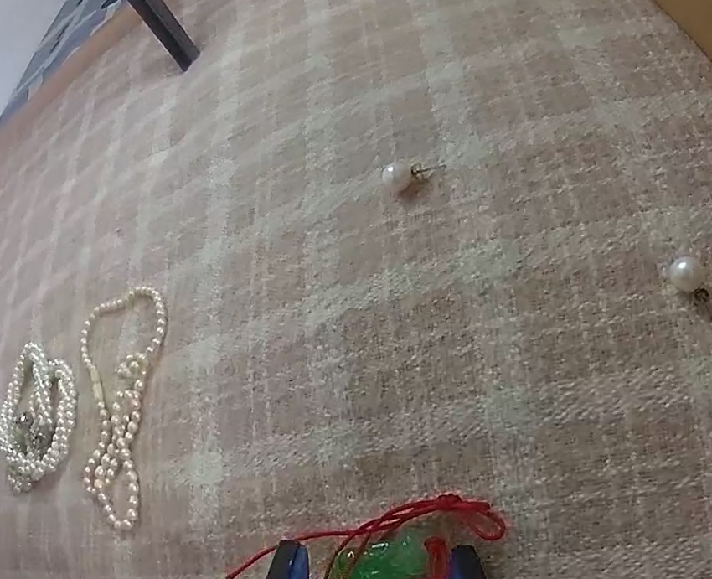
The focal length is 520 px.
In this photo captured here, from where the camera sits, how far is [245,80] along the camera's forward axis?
0.23 m

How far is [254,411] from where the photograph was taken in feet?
0.50

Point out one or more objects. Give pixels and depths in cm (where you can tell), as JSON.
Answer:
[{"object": "pearl coil", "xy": [36, 425], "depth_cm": 21.8}, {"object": "red cord", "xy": [441, 566]}]

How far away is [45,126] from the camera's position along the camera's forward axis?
0.39 meters

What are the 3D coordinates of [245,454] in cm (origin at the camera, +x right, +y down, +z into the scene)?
(-3.4, 4.9, 14.8)

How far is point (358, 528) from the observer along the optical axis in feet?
0.40

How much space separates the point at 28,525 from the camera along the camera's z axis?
19.9 centimetres

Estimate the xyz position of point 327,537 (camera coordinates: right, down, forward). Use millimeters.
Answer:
(-8, 65, 125)

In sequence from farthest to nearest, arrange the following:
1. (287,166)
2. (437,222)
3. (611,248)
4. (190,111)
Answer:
(190,111)
(287,166)
(437,222)
(611,248)

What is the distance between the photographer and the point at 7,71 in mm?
696

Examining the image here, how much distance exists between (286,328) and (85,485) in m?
0.12

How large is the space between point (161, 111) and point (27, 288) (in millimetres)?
135

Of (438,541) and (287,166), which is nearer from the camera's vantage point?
(438,541)

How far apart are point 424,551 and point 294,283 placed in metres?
0.09

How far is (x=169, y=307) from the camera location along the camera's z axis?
0.19m

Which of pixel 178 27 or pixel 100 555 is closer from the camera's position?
pixel 100 555

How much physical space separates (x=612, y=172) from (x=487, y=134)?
0.04m

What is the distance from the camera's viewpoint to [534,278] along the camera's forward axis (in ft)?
0.42
